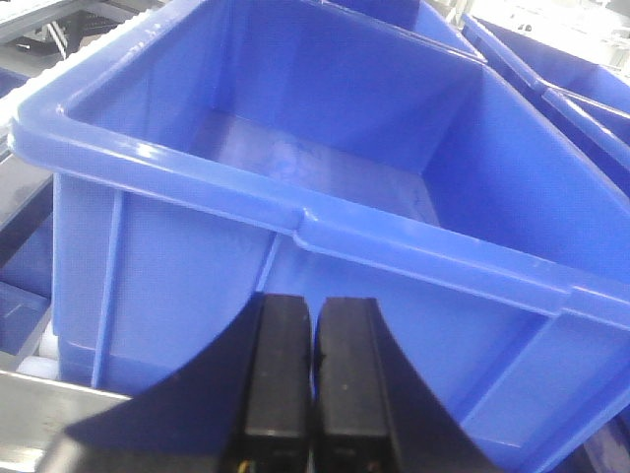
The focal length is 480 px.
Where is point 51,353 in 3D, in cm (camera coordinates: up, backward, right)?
(-8.6, -30.2, -15.5)

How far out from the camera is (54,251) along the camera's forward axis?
231 mm

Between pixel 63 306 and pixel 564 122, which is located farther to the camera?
pixel 564 122

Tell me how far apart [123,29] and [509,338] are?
0.28m

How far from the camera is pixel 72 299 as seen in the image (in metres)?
0.24

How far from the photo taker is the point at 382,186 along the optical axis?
624mm

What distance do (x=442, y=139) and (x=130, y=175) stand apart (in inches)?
21.44

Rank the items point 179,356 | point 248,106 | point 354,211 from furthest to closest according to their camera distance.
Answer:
1. point 248,106
2. point 179,356
3. point 354,211

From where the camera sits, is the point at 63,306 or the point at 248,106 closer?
the point at 63,306

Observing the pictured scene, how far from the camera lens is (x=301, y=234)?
7.77 inches

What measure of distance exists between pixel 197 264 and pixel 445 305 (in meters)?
0.12

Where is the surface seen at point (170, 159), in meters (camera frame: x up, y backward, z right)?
(0.022, -0.193, -0.053)

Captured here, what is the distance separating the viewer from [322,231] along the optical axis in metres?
0.20

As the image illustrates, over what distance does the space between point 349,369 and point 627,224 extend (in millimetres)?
312

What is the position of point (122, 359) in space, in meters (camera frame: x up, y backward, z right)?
(-0.079, -0.267, -0.099)

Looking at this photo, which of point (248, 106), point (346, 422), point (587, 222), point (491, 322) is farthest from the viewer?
point (248, 106)

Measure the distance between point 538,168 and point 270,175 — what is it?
0.27 m

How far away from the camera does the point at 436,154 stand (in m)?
0.67

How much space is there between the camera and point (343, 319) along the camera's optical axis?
10.5 centimetres

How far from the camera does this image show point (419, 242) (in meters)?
0.20

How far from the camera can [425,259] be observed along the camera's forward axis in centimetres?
20.1

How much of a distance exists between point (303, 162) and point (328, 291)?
39.2cm

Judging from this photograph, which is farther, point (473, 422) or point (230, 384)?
point (473, 422)
